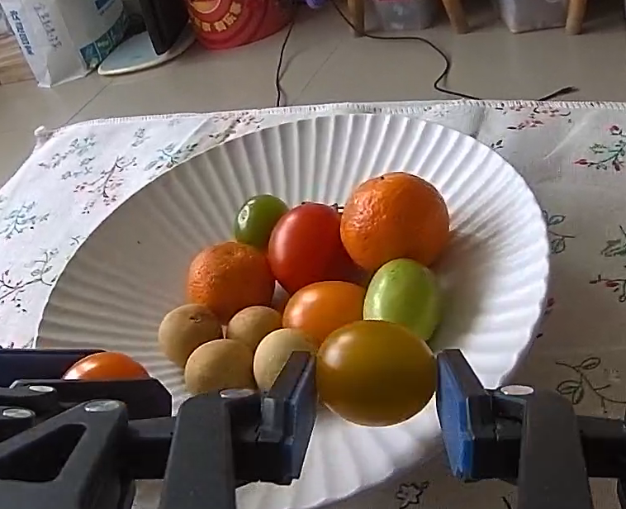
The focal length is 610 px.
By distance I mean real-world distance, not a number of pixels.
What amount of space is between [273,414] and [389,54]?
1112 millimetres

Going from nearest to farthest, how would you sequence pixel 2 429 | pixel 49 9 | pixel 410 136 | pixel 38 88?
pixel 2 429
pixel 410 136
pixel 49 9
pixel 38 88

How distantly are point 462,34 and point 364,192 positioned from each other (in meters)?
1.02

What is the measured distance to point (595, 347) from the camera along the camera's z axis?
0.22m

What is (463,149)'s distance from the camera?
258 millimetres

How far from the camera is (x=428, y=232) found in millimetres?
220

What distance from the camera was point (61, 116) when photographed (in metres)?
1.38

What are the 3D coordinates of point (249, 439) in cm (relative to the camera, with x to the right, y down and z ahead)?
(-1.1, 3.1, 10.0)

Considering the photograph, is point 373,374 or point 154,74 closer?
point 373,374

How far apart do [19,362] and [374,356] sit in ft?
0.41

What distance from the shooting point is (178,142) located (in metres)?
0.41

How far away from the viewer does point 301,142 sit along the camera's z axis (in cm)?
30.6

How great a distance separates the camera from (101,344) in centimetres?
24.6

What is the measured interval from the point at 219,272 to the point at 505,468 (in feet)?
0.55

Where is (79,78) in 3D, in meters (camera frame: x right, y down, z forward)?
(-0.633, -0.460, 1.518)

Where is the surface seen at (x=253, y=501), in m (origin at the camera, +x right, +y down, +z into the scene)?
(-0.018, 0.070, 0.164)

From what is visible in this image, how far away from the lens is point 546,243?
7.89 inches

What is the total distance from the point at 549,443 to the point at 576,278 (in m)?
0.18

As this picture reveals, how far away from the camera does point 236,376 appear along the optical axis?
211mm

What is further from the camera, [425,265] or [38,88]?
[38,88]

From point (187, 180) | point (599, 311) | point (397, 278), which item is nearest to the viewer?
point (397, 278)

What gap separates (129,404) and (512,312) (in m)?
0.12
